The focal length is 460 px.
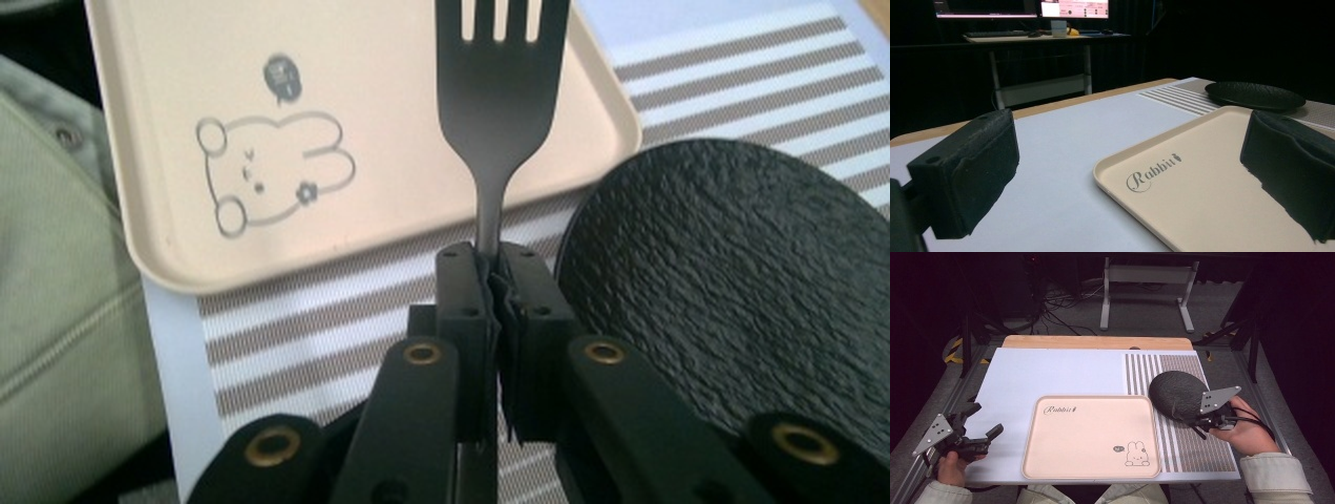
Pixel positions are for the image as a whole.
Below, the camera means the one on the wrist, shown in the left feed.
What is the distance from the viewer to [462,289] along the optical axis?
89 millimetres

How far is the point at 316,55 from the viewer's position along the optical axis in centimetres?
25.9

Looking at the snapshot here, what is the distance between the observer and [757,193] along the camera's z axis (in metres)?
0.25

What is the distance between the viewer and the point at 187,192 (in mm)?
222

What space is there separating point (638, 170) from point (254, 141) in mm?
201

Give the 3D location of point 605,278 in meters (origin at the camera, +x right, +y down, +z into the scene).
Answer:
(0.079, 0.012, 0.222)

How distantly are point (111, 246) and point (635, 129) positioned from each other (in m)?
0.30

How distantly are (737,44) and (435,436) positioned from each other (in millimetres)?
360

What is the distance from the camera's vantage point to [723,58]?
300 millimetres

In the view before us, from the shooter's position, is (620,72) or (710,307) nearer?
(710,307)

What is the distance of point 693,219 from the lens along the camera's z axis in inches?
9.54

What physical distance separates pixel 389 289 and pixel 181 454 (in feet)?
0.36

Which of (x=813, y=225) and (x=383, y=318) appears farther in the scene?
(x=813, y=225)

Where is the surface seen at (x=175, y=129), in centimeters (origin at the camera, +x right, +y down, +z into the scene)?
(-13.8, -6.4, 23.3)

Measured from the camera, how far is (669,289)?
230 mm

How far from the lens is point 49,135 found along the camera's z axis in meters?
0.25
